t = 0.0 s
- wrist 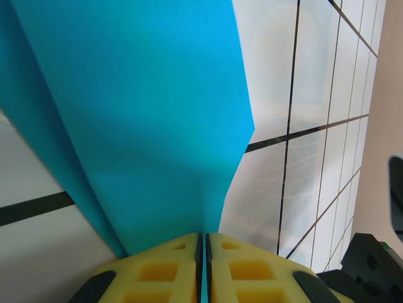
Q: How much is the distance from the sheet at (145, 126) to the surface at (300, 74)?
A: 13.3 cm
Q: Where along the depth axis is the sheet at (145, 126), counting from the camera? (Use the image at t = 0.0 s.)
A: 7.1 cm
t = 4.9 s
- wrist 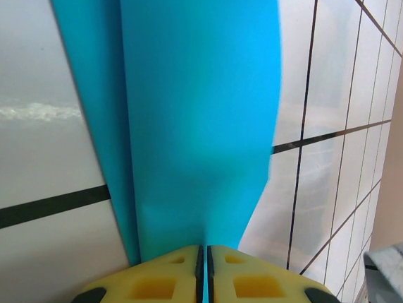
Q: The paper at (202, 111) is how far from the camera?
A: 8.7 cm
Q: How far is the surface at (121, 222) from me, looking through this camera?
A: 7.4 cm
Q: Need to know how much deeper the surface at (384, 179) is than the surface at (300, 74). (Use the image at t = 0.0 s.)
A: 35.0 cm
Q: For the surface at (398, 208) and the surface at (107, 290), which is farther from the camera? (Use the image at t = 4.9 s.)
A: The surface at (398, 208)
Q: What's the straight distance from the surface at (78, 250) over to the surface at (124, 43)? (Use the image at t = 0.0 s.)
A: 5.4 cm
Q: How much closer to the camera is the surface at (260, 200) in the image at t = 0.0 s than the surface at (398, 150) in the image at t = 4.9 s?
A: 36.5 cm
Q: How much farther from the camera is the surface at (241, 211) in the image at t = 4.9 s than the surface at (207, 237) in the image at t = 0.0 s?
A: 2.7 cm
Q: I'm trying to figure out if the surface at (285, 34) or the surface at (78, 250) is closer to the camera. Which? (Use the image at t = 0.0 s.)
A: The surface at (78, 250)
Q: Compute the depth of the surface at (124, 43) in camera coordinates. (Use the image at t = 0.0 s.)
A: 6.3 cm
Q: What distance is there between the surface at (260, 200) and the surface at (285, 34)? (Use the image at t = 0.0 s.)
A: 9.6 cm
